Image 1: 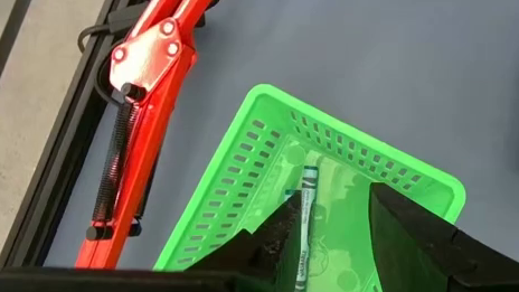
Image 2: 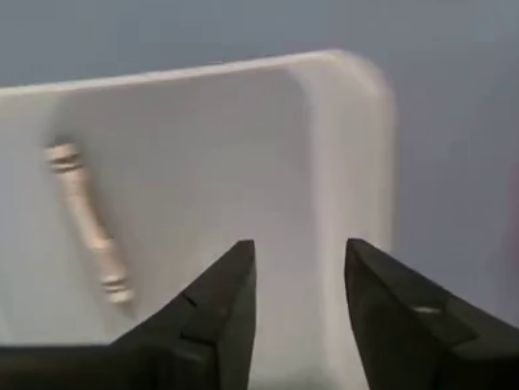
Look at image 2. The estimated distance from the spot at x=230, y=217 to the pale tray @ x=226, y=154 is 3cm.
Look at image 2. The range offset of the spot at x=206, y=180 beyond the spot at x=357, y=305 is 9cm.
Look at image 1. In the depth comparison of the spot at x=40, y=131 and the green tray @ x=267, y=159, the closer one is the green tray @ x=267, y=159.
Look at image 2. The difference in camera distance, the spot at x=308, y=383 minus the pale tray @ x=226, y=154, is 5cm.
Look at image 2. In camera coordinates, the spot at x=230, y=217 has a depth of 20cm.
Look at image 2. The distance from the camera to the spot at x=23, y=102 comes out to 17cm.
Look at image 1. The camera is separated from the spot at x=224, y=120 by 25cm.
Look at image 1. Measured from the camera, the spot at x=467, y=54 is 21cm away.
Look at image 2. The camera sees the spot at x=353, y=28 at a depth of 17cm.
